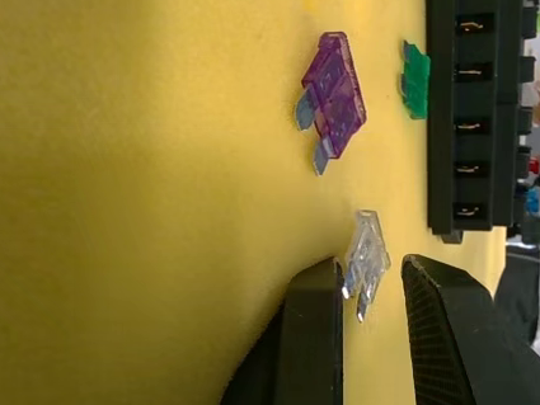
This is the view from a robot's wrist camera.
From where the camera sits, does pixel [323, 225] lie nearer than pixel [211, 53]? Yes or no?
no

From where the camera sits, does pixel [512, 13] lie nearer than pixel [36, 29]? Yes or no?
no

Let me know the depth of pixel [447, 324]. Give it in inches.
roughly 2.7 inches

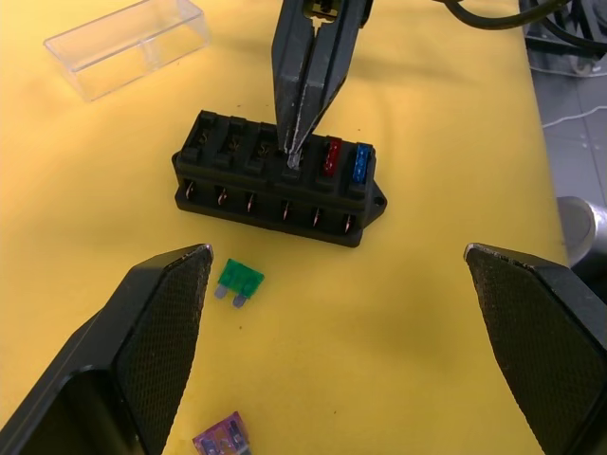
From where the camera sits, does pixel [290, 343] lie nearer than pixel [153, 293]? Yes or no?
no

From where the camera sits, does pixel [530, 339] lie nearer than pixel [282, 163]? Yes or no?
yes

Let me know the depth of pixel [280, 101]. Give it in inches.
roughly 6.0 inches

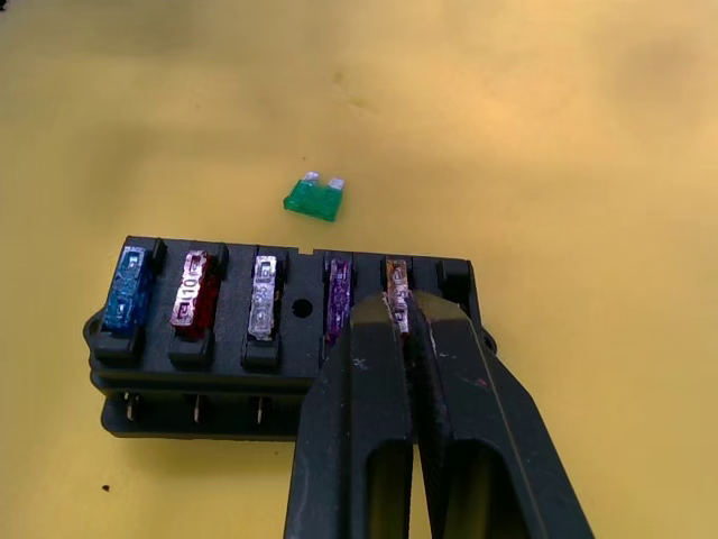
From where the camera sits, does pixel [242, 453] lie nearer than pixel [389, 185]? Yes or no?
yes

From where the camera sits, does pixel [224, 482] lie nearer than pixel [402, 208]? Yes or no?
yes

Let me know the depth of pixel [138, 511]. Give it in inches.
roughly 4.1 inches

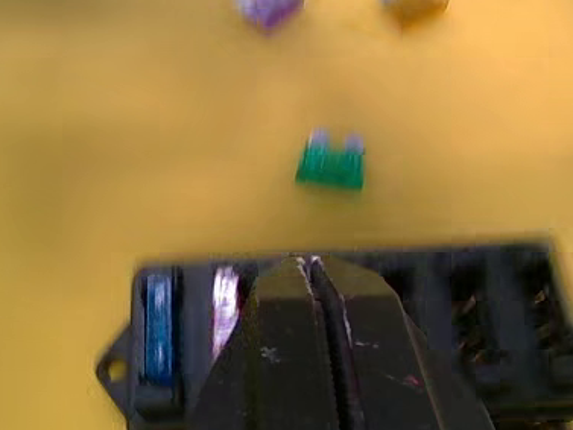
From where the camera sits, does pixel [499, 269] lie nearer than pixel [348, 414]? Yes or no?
no

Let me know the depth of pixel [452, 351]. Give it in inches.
roughly 4.5 inches

